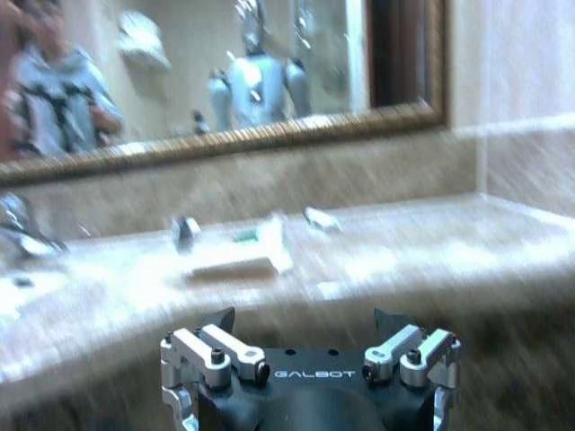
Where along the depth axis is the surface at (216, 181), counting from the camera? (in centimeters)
58.5 cm
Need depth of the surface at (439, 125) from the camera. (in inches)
22.7 in
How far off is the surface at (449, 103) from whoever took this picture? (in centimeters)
58.0 cm
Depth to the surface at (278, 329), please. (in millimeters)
315 mm
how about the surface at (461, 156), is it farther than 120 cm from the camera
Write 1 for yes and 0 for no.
0
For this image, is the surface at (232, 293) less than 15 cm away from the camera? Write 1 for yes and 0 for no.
0
